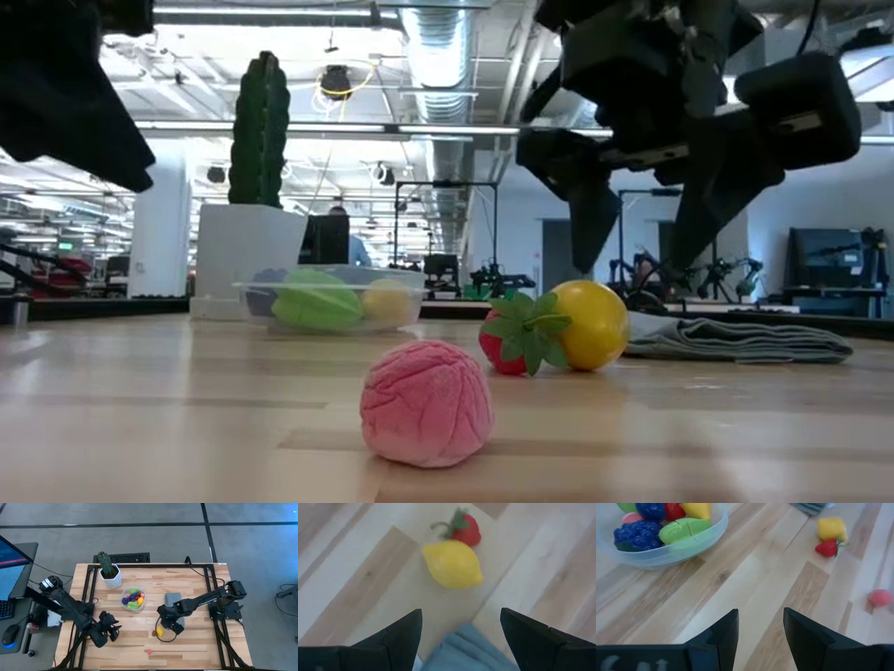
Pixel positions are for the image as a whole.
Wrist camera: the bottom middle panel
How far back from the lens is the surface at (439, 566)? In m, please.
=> I'd estimate 0.128 m.
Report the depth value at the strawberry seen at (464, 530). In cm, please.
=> Somewhere near 14.0 cm.
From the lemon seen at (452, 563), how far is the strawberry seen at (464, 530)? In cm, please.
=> I get 3.7 cm.
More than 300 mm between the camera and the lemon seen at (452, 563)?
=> no
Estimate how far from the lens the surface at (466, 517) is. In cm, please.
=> Maybe 14.3 cm.
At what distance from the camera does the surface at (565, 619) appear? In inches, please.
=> Somewhere near 6.4 in.
